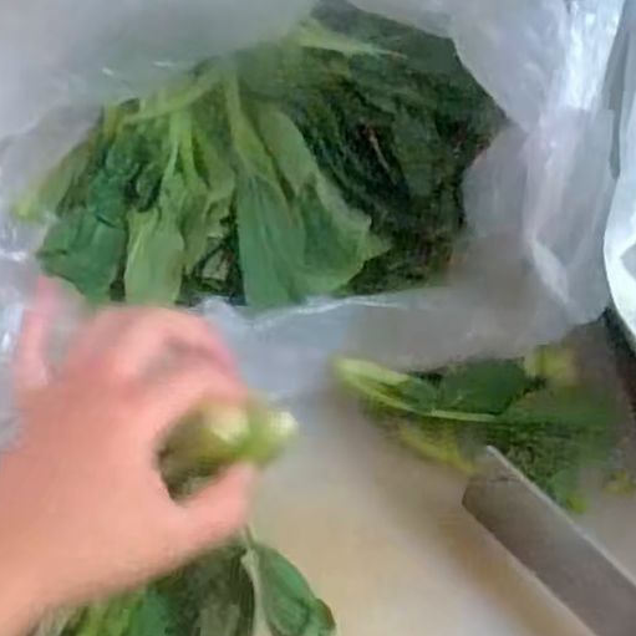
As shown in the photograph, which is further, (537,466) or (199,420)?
(537,466)

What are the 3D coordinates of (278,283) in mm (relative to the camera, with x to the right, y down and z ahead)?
(-21, -18, 474)

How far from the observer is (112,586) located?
0.33 m

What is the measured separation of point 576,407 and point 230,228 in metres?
0.22

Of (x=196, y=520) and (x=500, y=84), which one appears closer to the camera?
(x=196, y=520)

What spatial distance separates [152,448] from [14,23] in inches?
8.18

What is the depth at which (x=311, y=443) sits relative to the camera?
48.0cm

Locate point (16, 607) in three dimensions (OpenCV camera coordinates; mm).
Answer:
(-111, 108, 316)

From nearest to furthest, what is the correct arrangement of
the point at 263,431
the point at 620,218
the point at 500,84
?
the point at 620,218 < the point at 263,431 < the point at 500,84

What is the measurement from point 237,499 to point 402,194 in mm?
215

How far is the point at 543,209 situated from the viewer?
0.41 metres

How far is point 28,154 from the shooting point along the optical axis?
0.54 metres

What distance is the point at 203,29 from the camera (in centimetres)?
40.6

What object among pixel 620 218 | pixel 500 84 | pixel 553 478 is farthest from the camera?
pixel 553 478

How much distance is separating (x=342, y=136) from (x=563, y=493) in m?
0.24

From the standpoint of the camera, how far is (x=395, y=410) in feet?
1.57

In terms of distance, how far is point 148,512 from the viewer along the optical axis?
338 millimetres

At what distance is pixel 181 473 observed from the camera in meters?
0.34

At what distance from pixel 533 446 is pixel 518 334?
0.211 feet

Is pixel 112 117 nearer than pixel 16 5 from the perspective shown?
No

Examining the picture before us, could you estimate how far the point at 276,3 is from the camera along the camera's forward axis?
402mm

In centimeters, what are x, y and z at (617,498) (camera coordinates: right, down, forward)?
(16.9, 10.2, 47.1)

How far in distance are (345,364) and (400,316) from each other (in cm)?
4.0
